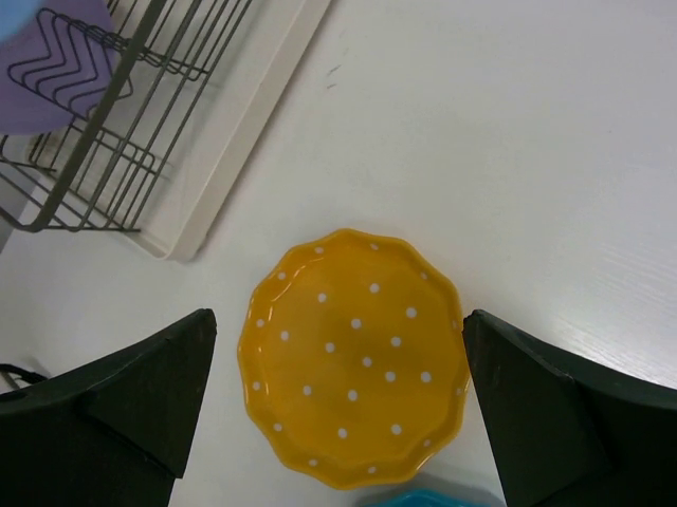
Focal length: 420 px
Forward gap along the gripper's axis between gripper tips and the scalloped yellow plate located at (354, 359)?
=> 7.5 centimeters
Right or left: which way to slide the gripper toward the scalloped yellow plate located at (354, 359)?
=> Right
